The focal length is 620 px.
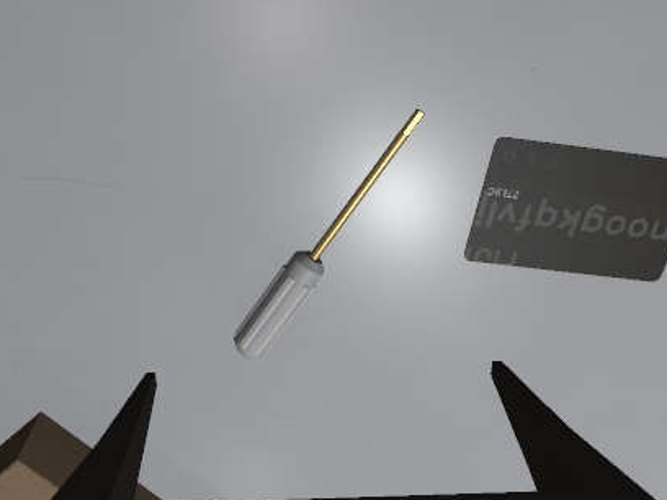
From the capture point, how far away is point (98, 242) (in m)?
0.244

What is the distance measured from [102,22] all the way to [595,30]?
177 millimetres

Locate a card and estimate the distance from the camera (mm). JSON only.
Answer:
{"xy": [581, 209], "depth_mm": 257}

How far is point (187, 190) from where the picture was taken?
0.779ft

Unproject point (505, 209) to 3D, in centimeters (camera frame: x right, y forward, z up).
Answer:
(6.9, 25.4, 1.7)

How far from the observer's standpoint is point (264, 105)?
0.739 feet

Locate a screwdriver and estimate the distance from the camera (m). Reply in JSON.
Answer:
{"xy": [304, 268], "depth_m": 0.242}

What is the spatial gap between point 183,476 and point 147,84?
0.630 feet

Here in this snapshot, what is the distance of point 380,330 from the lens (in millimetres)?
276

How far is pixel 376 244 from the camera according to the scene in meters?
0.256

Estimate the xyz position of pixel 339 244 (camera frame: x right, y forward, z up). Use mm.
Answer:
(2, 255, 3)

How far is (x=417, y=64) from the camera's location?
0.224 m

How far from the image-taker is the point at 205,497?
1.023 feet

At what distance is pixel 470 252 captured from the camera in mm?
261
